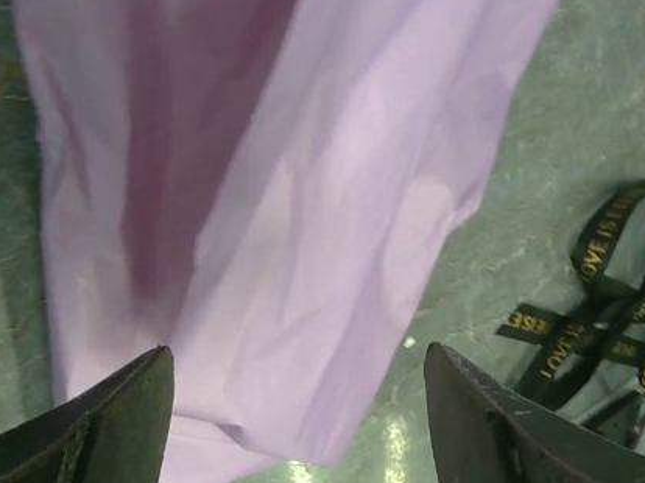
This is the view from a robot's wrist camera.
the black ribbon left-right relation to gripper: right
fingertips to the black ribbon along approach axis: 7.9 inches
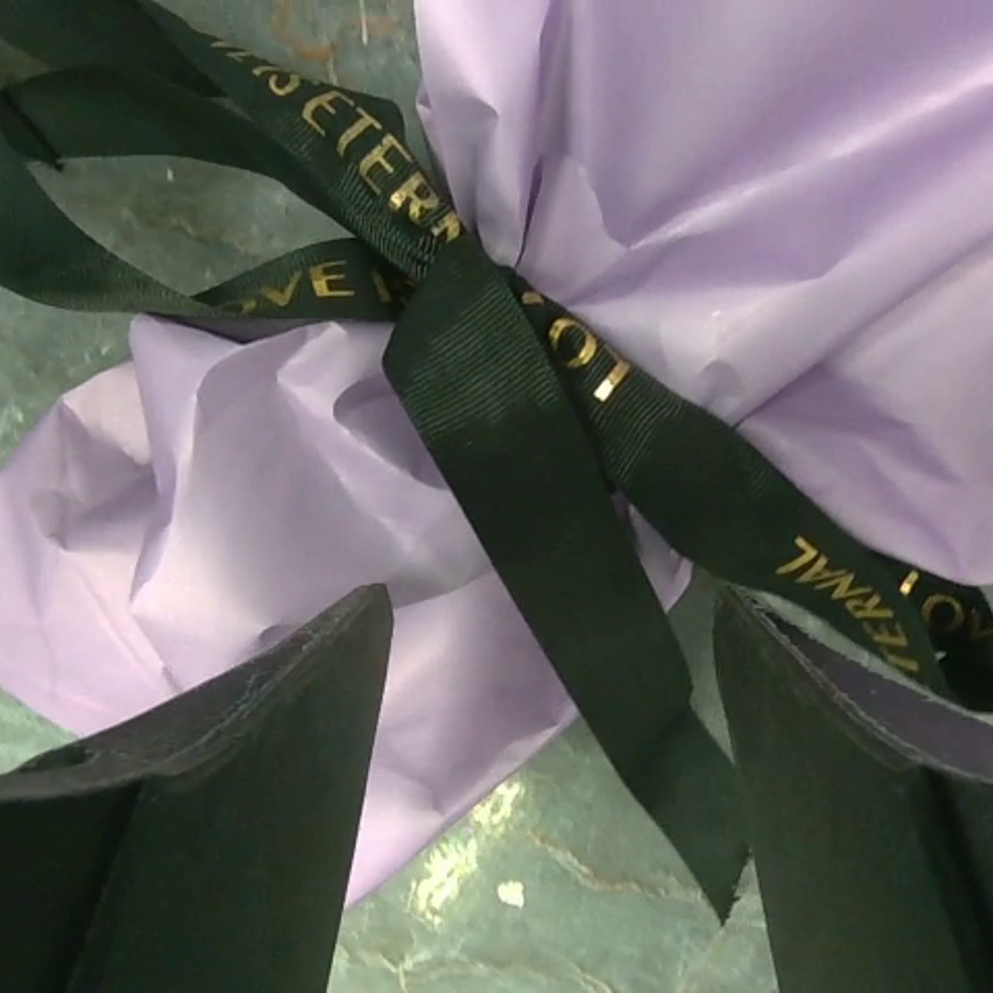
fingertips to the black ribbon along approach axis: 0.7 inches
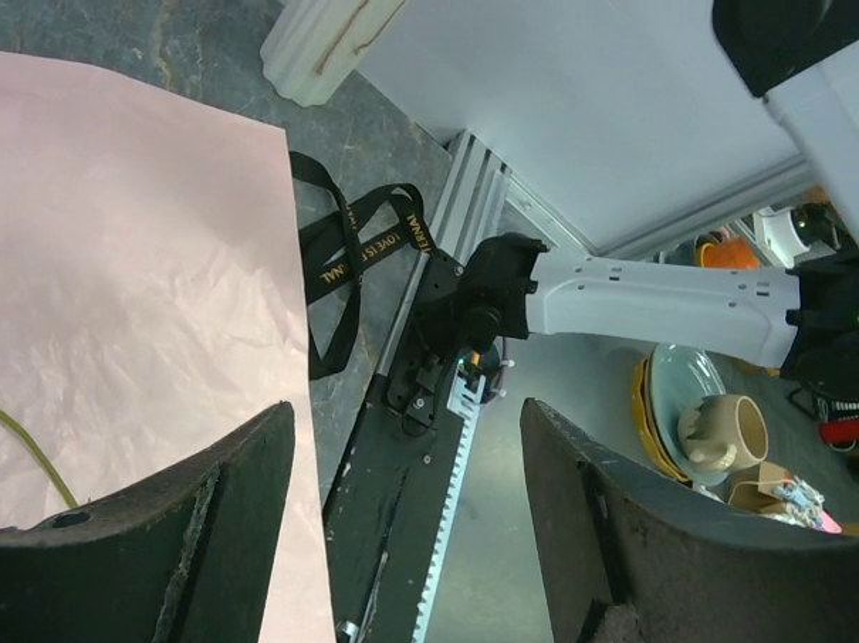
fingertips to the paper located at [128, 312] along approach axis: 7.6 inches
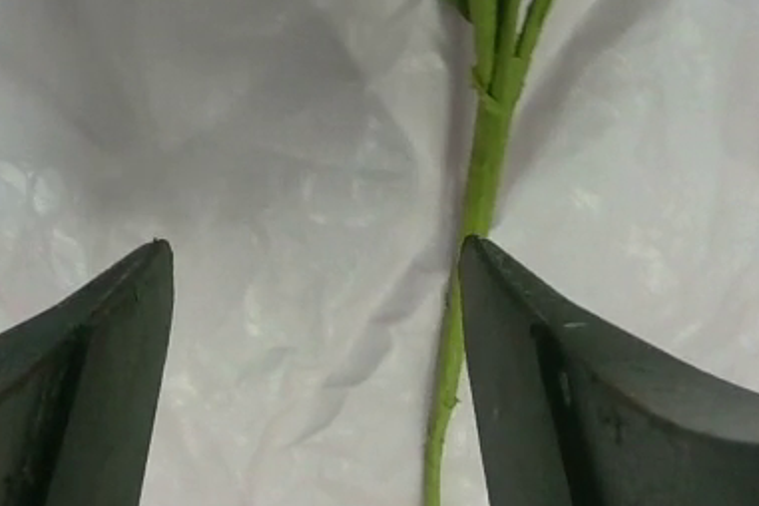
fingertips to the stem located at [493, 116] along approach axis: 0.9 inches
